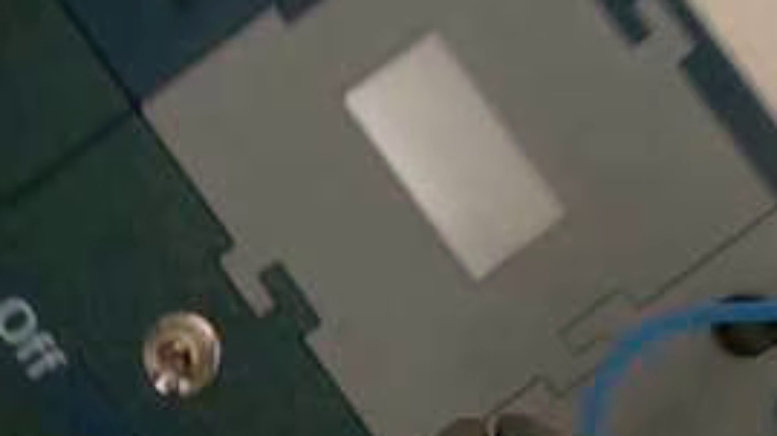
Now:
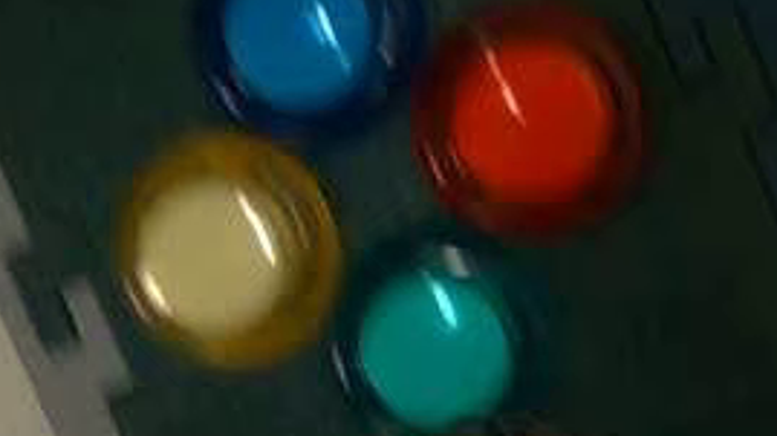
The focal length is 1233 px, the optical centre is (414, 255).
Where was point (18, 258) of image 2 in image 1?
out of view
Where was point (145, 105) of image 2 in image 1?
out of view
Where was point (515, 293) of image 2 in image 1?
out of view
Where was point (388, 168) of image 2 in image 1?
out of view
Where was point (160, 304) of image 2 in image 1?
out of view
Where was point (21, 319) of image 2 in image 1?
out of view
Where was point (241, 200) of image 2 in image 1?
out of view
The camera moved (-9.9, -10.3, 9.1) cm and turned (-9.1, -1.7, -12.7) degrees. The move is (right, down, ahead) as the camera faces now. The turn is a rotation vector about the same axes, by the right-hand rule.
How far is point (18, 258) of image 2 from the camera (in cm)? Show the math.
Match in image 1: out of view, so can't triangulate
Estimated depth: about 18.2 cm
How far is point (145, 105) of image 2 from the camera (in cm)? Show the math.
Match in image 1: out of view, so can't triangulate
Estimated depth: about 17.7 cm
